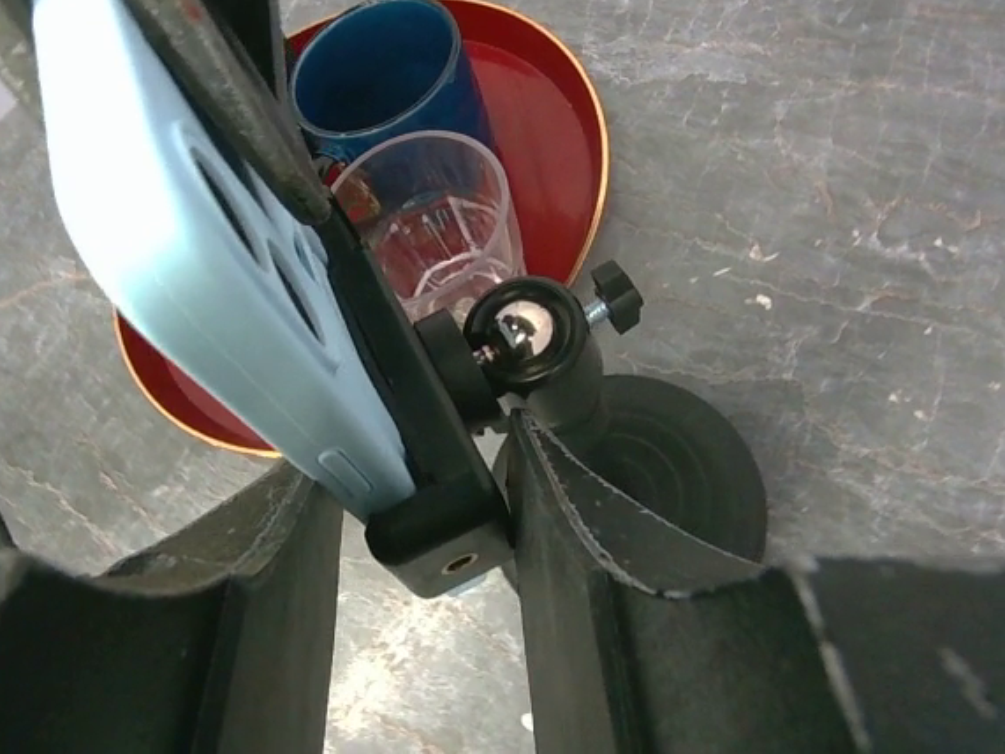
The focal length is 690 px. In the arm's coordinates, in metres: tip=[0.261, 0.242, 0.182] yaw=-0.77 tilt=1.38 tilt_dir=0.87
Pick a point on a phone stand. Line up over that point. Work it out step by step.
Phone stand: at (671, 457)
Spot straight below the gripper: (429, 428)
Gap right in the picture ≈ 0.050 m
Gap up in the picture ≈ 0.035 m (measured parallel to the ground, though from here the point appears below the landing spot)
Picture right, in the arm's axes = (cos(yaw), sin(yaw)) = (cos(-0.77), sin(-0.77)) = (0.718, -0.696)
Picture up, in the arm's axes = (-sin(yaw), cos(yaw)) = (0.696, 0.718)
Move = gap right × picture right + gap up × picture up = 0.050 × (0.718, -0.696) + 0.035 × (0.696, 0.718) = (0.060, -0.010) m
New position = tip + move = (0.261, 0.242) + (0.060, -0.010) = (0.321, 0.232) m
Length of the move = √(0.060² + (-0.010)²) = 0.061 m
Lined up before the move (within 0.02 m)? 0.061 ≥ 0.02, so no
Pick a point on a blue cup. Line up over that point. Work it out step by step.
Blue cup: at (381, 67)
Spot straight below the gripper: (429, 428)
Gap right in the picture ≈ -0.065 m
Gap up in the picture ≈ 0.255 m
Picture right, in the arm's axes = (cos(yaw), sin(yaw)) = (cos(-0.77), sin(-0.77)) = (0.718, -0.696)
Picture up, in the arm's axes = (-sin(yaw), cos(yaw)) = (0.696, 0.718)
Move = gap right × picture right + gap up × picture up = -0.065 × (0.718, -0.696) + 0.255 × (0.696, 0.718) = (0.131, 0.228) m
New position = tip + move = (0.261, 0.242) + (0.131, 0.228) = (0.392, 0.470) m
Length of the move = √(0.131² + 0.228²) = 0.263 m
Lined up before the move (within 0.02 m)? 0.263 ≥ 0.02, so no
